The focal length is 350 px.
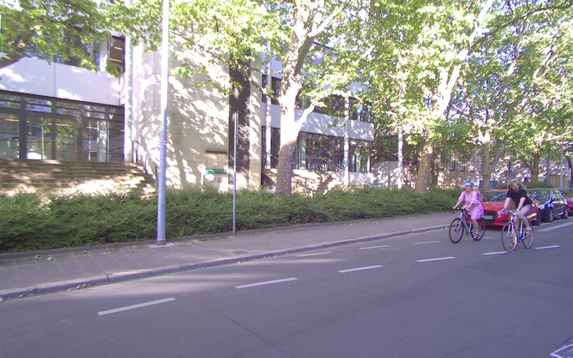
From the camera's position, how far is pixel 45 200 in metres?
7.79

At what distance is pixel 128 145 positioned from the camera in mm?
16138

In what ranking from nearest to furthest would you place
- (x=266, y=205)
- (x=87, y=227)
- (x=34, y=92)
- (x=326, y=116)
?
(x=87, y=227), (x=266, y=205), (x=34, y=92), (x=326, y=116)

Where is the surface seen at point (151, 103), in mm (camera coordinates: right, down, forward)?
(-6398, -3463, 16484)

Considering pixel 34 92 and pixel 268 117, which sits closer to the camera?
pixel 34 92

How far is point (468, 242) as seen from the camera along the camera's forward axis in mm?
9383

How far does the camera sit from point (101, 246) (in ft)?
23.9

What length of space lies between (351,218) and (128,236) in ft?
25.3

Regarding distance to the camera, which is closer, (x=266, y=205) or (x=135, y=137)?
(x=266, y=205)

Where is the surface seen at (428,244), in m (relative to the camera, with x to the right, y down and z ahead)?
(3.65, 1.62, 8.96)

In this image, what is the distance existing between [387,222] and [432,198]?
511 centimetres

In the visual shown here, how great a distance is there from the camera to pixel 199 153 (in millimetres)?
17444

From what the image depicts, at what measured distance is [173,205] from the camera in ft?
30.3

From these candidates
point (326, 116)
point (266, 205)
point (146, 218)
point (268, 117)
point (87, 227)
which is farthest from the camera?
point (326, 116)

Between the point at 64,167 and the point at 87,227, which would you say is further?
the point at 64,167

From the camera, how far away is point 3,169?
12.3 m

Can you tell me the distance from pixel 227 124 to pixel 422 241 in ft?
39.8

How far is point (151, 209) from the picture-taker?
8631 millimetres

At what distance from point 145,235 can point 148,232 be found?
0.27ft

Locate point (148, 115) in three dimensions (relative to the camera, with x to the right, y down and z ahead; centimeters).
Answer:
(-653, -288, 1649)

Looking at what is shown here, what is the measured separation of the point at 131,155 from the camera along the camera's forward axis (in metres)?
16.2

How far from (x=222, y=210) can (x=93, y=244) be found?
3319mm

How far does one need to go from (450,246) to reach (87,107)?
22.4m
